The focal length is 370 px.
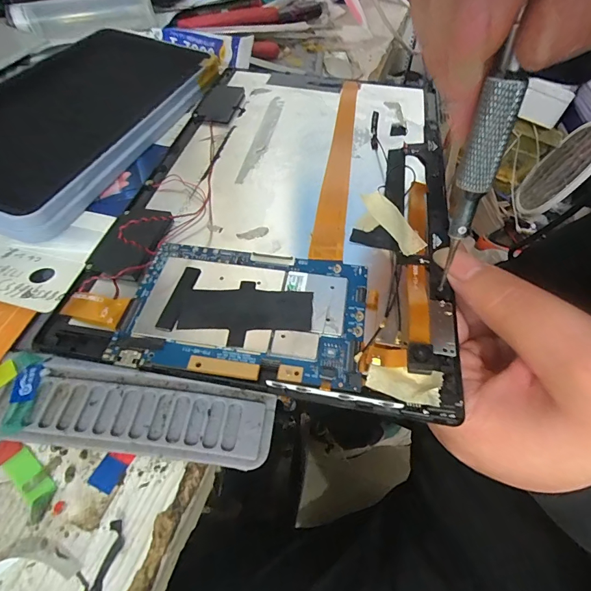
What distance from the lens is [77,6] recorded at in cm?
29.0

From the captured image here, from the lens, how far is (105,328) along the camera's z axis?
0.14m

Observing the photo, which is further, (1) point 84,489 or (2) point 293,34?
(2) point 293,34

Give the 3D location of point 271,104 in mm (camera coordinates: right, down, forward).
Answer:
(-16, -129, 242)

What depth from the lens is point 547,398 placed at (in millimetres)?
121

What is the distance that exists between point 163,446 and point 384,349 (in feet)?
0.28

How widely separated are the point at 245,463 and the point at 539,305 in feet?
0.39

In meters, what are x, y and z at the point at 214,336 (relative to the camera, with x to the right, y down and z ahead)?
(-0.030, 0.015, 0.140)

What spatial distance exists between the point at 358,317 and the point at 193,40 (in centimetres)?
27.9

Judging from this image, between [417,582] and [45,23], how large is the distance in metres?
0.53

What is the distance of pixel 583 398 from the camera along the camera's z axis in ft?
0.37

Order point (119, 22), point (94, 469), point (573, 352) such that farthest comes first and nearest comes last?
point (119, 22) > point (94, 469) > point (573, 352)

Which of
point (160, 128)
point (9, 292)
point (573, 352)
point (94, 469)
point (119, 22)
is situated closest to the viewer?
point (573, 352)

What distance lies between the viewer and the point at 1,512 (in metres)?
0.13

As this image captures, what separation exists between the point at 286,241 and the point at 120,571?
5.16 inches

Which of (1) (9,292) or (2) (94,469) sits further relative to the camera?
(1) (9,292)

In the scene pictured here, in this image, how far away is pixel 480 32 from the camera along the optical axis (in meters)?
0.08

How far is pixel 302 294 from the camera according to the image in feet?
0.49

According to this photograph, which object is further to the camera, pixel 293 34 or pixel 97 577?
pixel 293 34

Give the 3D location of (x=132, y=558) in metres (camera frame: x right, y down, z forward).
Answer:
(-0.050, 0.081, 0.120)

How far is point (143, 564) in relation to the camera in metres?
0.12

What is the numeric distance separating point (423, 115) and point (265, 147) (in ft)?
0.35

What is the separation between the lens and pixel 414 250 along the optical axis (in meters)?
0.16
